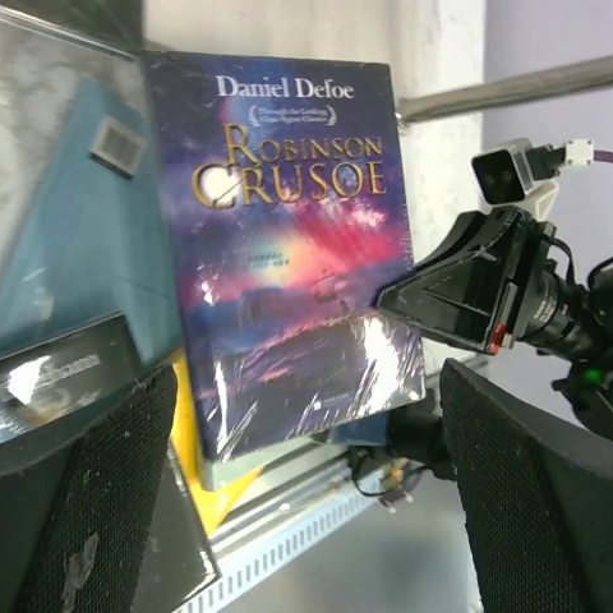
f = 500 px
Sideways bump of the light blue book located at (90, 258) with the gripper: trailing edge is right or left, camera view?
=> right
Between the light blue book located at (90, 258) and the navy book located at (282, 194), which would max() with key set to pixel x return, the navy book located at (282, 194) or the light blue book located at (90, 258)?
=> the navy book
